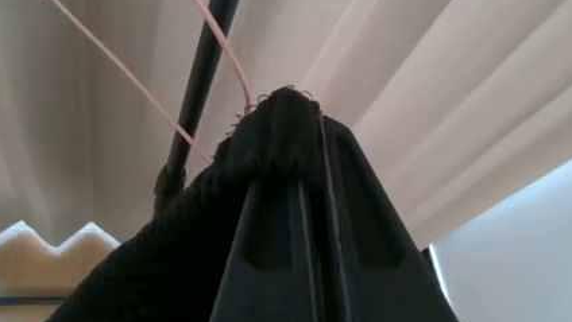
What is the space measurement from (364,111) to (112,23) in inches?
17.66

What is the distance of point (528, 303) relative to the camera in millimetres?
1194

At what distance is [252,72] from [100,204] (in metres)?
0.618

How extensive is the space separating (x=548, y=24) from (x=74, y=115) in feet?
2.654

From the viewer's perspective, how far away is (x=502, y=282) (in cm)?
127.7

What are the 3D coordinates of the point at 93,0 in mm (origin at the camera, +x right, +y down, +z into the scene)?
(-273, -226, 593)

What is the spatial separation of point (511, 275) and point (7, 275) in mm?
1352

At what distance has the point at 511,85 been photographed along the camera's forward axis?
0.768 metres

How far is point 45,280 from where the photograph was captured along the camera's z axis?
1105 mm

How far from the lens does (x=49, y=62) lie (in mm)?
649

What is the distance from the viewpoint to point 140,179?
90.4cm

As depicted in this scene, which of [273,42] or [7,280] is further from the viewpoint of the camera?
[7,280]

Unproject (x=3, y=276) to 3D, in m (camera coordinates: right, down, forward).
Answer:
(-0.718, 0.293, 1.074)

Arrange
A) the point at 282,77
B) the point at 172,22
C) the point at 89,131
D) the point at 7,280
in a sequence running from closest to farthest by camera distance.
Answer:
the point at 172,22 → the point at 282,77 → the point at 89,131 → the point at 7,280

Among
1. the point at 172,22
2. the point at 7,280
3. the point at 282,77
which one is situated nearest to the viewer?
the point at 172,22

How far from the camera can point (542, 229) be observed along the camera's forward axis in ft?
3.883

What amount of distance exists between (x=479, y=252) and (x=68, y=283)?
3.906ft

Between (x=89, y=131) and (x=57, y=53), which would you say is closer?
(x=57, y=53)

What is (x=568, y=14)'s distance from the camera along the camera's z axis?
2.124 feet

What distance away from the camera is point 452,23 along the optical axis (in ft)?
2.095

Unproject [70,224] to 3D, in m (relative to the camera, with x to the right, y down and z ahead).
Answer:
(-0.566, 0.164, 1.116)

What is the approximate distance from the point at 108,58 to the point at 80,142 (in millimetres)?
271

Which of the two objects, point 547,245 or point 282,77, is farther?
point 547,245
